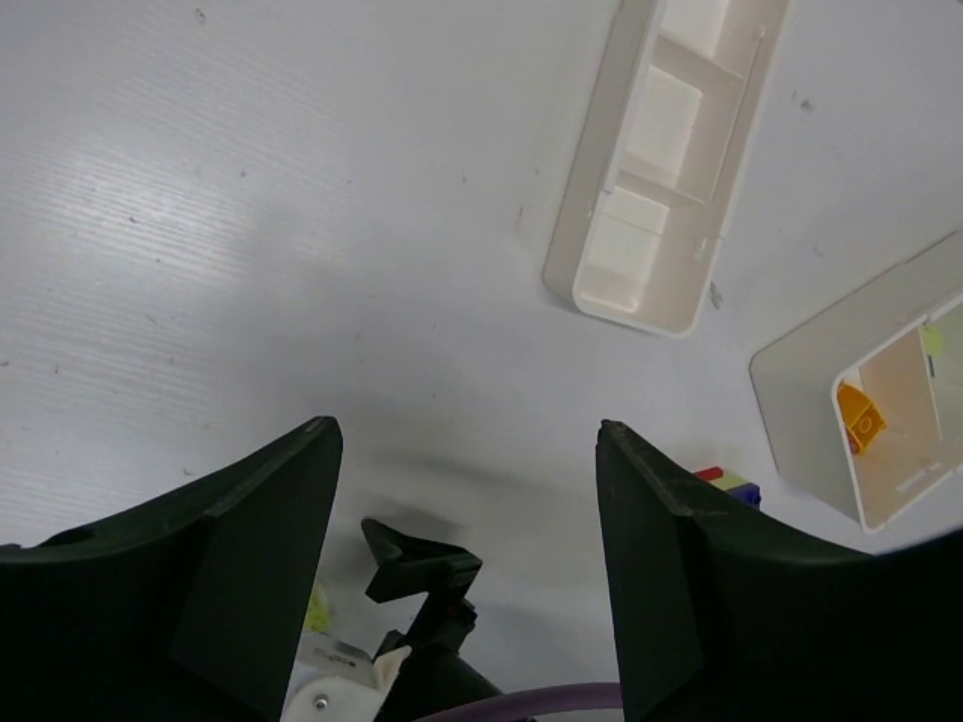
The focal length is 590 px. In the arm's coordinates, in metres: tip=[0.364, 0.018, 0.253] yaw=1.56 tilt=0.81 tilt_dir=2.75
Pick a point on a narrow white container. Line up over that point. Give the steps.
Narrow white container: at (686, 63)
Going straight down, the gripper lands at: (334, 339)
Error right in the image ~ 0.235 m
Error up in the image ~ 0.184 m
Image right, in the arm's axes = (cos(yaw), sin(yaw)) = (cos(1.56), sin(1.56)) = (0.011, 1.000)
Image up, in the arm's axes = (-sin(yaw), cos(yaw)) = (-1.000, 0.011)
Move = error right * image right + error up * image up = 0.235 * (0.011, 1.000) + 0.184 * (-1.000, 0.011) = (-0.181, 0.237) m
Target = tip + move = (0.364, 0.018) + (-0.181, 0.237) = (0.183, 0.255) m
Length of the move = sqrt((-0.181)**2 + 0.237**2) = 0.298 m
Lined up to begin with (within 0.02 m)? 0.298 >= 0.02, so no
